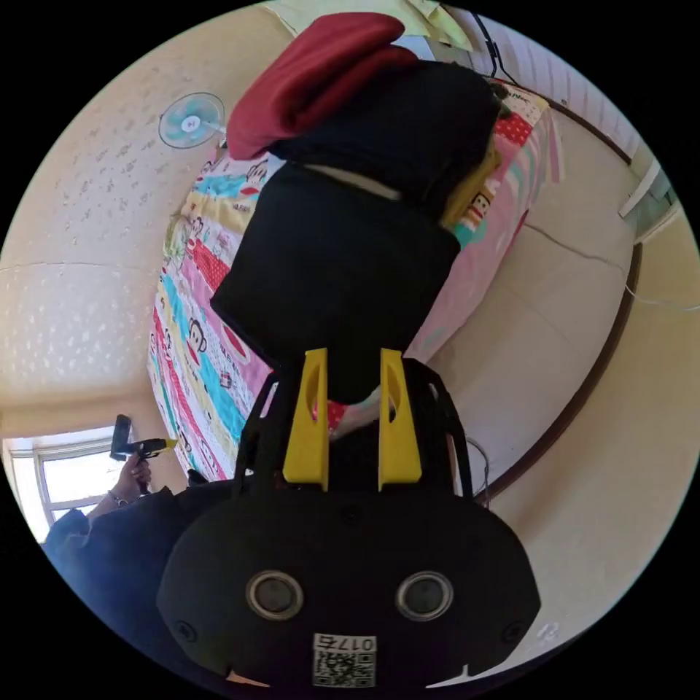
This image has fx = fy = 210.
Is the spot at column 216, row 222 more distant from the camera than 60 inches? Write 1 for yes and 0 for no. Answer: 0
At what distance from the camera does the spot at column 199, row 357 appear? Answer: 75.0 centimetres
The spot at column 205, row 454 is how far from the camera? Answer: 87.5 centimetres
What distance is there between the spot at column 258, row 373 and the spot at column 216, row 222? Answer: 67.5 centimetres
